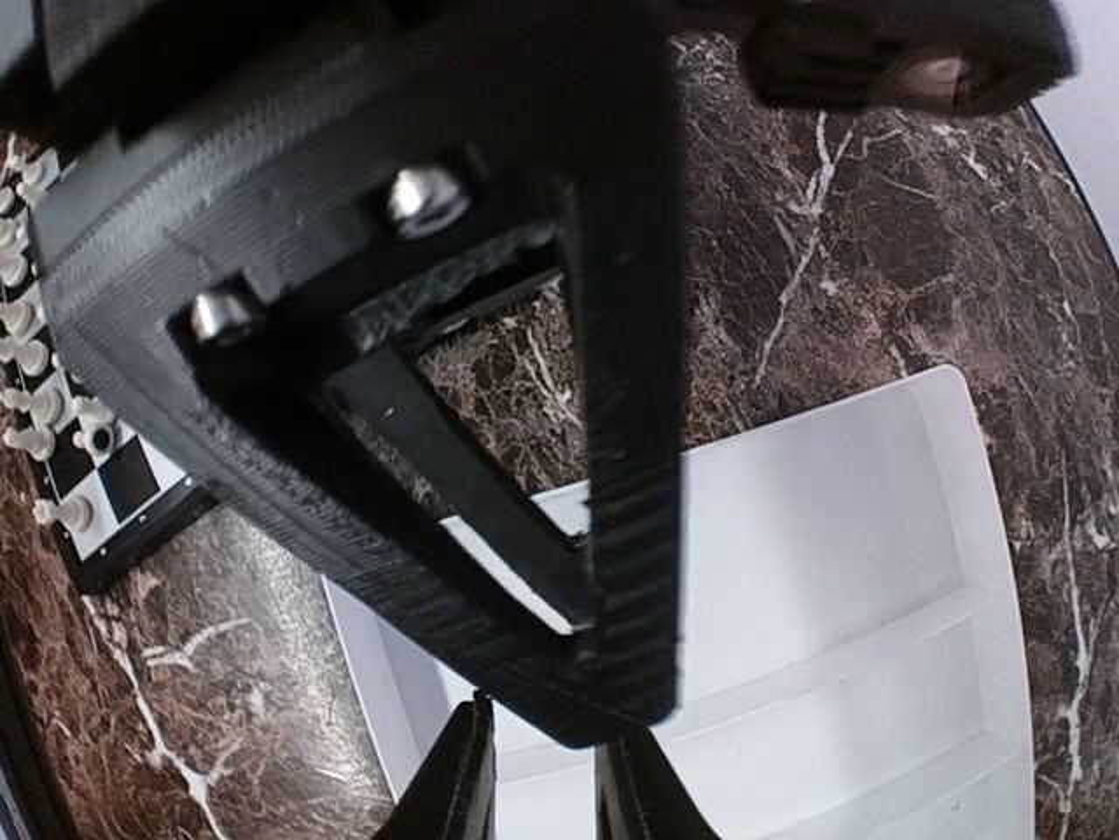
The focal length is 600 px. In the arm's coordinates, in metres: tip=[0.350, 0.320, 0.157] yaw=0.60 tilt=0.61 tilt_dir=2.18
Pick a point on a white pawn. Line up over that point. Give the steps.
White pawn: pixel (44, 403)
Going straight down, the gripper lands at: (547, 608)
Offset right in the image ≈ -0.251 m
Offset up in the image ≈ 0.083 m
Image right, in the arm's axes = (cos(yaw), sin(yaw)) = (cos(0.60), sin(0.60)) = (0.825, 0.565)
Image up, in the arm's axes = (-sin(yaw), cos(yaw)) = (-0.565, 0.825)
Move = offset right × image right + offset up × image up = -0.251 × (0.825, 0.565) + 0.083 × (-0.565, 0.825) = (-0.254, -0.073) m
Goal = tip + move = (0.350, 0.320) + (-0.254, -0.073) = (0.096, 0.247) m
Distance to move = √((-0.254)² + (-0.073)²) = 0.264 m
Lined up before moving (within 0.02 m)? 0.264 ≥ 0.02, so no
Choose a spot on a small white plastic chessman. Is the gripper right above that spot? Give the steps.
Small white plastic chessman: pixel (72, 515)
Going straight down, the gripper lands at: (547, 608)
Offset right in the image ≈ -0.221 m
Offset up in the image ≈ 0.029 m
Image right, in the arm's axes = (cos(yaw), sin(yaw)) = (cos(0.60), sin(0.60)) = (0.825, 0.565)
Image up, in the arm's axes = (-sin(yaw), cos(yaw)) = (-0.565, 0.825)
Move = offset right × image right + offset up × image up = -0.221 × (0.825, 0.565) + 0.029 × (-0.565, 0.825) = (-0.199, -0.101) m
Goal = tip + move = (0.350, 0.320) + (-0.199, -0.101) = (0.151, 0.219) m
Distance to move = √((-0.199)² + (-0.101)²) = 0.223 m
Lined up (within 0.02 m)? 0.223 ≥ 0.02, so no
